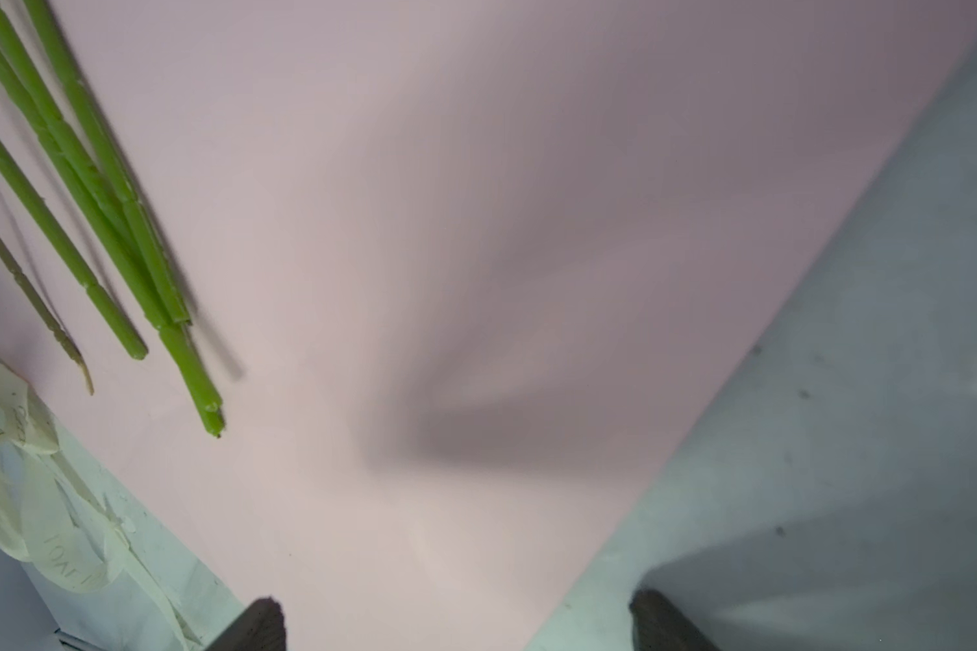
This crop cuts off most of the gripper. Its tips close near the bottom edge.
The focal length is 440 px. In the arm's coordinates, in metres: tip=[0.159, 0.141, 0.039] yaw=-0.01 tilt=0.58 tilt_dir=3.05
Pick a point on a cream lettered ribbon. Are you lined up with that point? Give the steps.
Cream lettered ribbon: pixel (13, 476)
Going straight down, the gripper lands at: (493, 550)
Offset right in the image: about -0.381 m
Offset up in the image: about -0.117 m, ignoring height (the point only appears above the landing spot because of the viewpoint)
Image right, in the arm's axes = (cos(yaw), sin(yaw)) = (cos(-0.01), sin(-0.01)) = (1.000, -0.010)
Image up, in the arm's axes = (-sin(yaw), cos(yaw)) = (0.010, 1.000)
Move = offset right * image right + offset up * image up = -0.381 * (1.000, -0.010) + (-0.117) * (0.010, 1.000) = (-0.382, -0.113) m
New position = tip + move = (0.159, 0.141) + (-0.382, -0.113) = (-0.223, 0.028) m
Length of the move = sqrt((-0.382)^2 + (-0.113)^2) = 0.398 m
Lined up (within 0.02 m)? 0.398 >= 0.02, so no
